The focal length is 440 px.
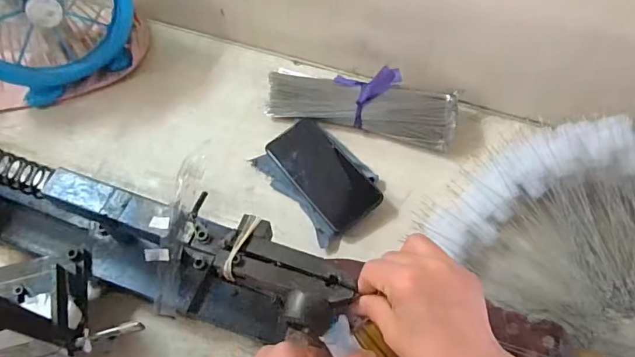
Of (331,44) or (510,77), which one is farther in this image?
(331,44)

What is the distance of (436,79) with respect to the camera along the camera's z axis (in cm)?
62.7

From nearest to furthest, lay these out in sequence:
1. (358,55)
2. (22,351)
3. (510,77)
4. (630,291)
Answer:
(22,351) < (630,291) < (510,77) < (358,55)

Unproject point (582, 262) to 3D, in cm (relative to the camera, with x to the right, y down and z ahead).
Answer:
(31.1, 9.9, 52.0)

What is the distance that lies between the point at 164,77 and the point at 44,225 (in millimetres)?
285

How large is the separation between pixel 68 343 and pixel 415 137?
460 millimetres

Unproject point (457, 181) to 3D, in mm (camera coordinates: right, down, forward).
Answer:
(179, 3, 565)

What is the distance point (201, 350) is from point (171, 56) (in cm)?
45.1

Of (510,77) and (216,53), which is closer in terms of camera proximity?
(510,77)

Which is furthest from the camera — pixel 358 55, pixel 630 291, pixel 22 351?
pixel 358 55

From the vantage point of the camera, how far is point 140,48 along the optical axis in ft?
2.25

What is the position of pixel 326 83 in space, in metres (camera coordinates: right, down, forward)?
(0.013, -0.131, 0.612)

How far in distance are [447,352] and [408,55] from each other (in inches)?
17.41

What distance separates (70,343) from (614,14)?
656 millimetres

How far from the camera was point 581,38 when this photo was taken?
0.53m

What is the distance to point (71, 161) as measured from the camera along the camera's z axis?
593 mm

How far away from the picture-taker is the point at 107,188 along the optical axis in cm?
40.1

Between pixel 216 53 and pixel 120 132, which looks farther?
pixel 216 53

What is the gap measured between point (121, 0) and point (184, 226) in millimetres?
413

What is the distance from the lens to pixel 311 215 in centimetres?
55.8

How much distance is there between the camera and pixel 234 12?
67.2cm

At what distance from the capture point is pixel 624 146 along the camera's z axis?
20.98 inches

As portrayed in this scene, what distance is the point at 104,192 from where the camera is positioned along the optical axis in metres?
0.40
